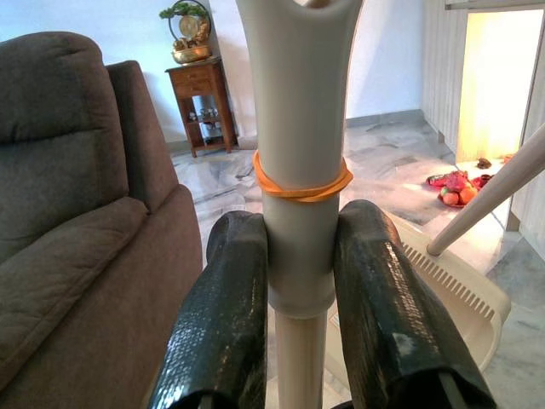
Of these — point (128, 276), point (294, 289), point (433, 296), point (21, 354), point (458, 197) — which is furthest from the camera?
point (458, 197)

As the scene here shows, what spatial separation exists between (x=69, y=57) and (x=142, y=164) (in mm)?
289

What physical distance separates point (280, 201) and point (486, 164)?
6.531 ft

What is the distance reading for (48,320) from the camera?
0.560 meters

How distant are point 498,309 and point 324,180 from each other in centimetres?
46.6

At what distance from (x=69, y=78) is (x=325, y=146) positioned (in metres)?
0.897

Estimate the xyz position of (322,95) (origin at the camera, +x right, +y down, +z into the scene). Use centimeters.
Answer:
(0.9, -2.2, 6.8)

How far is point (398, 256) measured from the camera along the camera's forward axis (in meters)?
0.072

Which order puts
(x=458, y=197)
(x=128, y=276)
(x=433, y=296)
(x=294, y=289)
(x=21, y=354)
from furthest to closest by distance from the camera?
1. (x=458, y=197)
2. (x=128, y=276)
3. (x=21, y=354)
4. (x=294, y=289)
5. (x=433, y=296)

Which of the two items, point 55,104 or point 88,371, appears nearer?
point 88,371

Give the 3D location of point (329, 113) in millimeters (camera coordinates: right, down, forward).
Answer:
(11, -19, 72)

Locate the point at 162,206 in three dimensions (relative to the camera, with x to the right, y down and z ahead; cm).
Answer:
(-31.2, 0.6, 95.7)

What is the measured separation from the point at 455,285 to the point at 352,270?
0.472 meters

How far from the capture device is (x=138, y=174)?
0.902 metres

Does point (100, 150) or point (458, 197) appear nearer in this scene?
point (100, 150)

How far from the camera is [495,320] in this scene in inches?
17.06

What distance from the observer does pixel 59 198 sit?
2.639 ft

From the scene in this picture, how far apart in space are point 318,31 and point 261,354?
0.189ft

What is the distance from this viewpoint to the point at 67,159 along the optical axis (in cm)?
80.0

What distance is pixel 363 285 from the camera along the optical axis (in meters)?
0.066

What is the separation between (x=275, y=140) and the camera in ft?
0.247

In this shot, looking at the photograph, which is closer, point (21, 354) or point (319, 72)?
point (319, 72)

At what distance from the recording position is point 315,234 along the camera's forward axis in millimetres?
86
